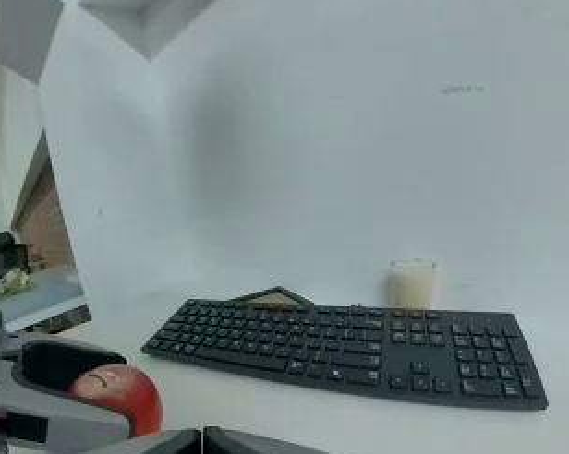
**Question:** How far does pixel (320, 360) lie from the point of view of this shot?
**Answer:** approx. 27.5 centimetres

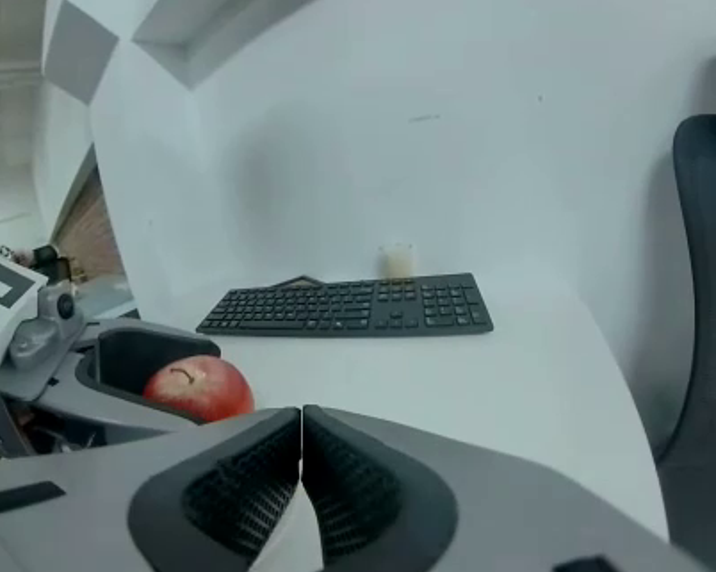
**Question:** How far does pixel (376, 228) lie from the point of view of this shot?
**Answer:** approx. 51.2 centimetres

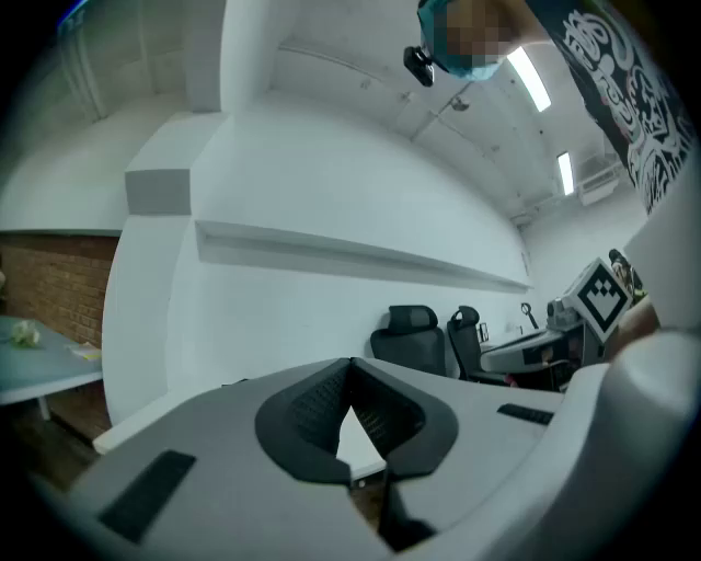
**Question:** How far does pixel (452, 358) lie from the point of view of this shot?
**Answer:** approx. 111.3 centimetres

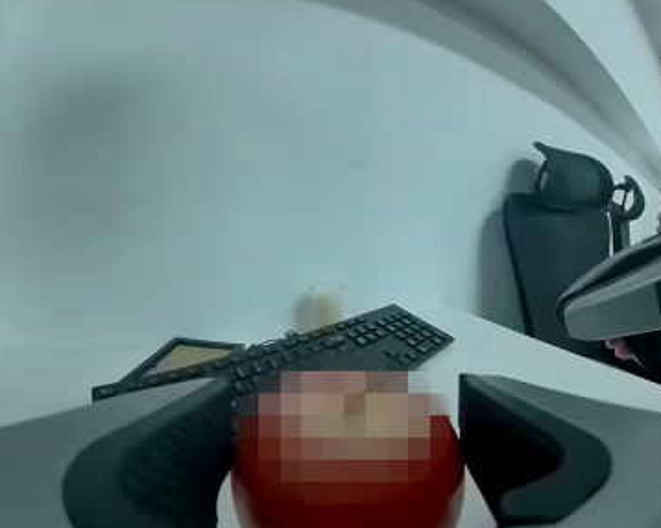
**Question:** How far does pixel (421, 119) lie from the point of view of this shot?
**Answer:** approx. 49.5 centimetres

